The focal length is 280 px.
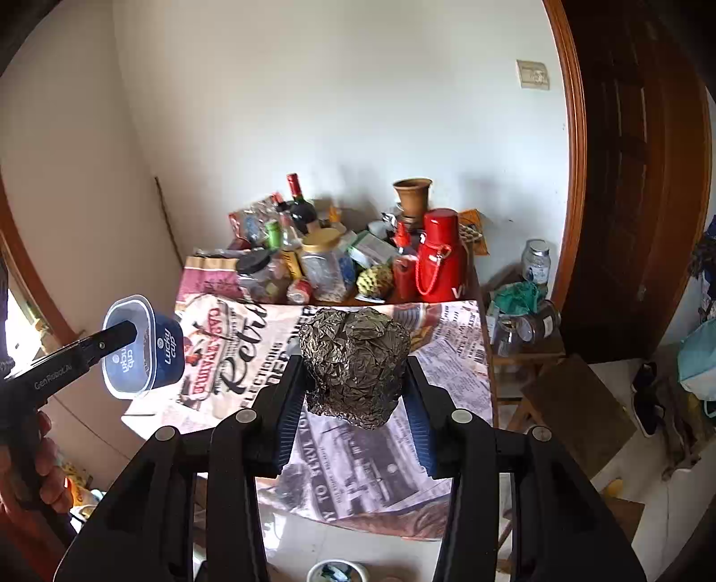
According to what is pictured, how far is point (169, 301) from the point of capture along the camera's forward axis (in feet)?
3.539

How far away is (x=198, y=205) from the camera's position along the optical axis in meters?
0.974

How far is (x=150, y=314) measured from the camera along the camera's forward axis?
0.148m

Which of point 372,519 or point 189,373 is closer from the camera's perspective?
point 372,519

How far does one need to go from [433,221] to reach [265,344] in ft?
1.439

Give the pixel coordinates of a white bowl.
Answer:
[338,571]

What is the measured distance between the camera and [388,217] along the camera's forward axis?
79.2cm

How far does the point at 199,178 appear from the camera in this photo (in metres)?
0.899

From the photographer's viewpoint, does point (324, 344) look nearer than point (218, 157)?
Yes

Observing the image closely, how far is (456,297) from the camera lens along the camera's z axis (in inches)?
20.43

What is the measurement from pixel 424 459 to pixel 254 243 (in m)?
0.972

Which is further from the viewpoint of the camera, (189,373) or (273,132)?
(273,132)

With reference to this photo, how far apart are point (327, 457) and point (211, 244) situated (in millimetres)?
1027

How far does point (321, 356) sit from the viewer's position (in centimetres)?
10.8

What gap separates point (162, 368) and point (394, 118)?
0.778 m

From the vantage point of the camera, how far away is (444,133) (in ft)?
2.089

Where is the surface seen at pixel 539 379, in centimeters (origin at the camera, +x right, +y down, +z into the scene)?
(55.0, 23.9, 63.1)

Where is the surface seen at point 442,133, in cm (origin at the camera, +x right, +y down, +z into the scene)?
(25.8, -45.2, 64.0)

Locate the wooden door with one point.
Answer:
[636, 179]
